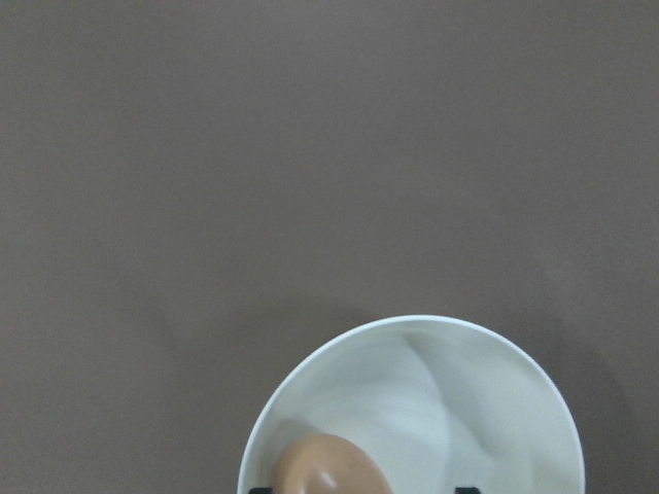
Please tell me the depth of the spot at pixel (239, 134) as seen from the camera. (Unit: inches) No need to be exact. 8
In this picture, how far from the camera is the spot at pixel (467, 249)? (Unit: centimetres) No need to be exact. 22
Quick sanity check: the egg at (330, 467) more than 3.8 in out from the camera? yes
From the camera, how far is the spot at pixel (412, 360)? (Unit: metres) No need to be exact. 0.21
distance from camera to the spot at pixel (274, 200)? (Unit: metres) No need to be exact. 0.21
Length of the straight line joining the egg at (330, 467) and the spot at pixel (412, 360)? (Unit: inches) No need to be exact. 2
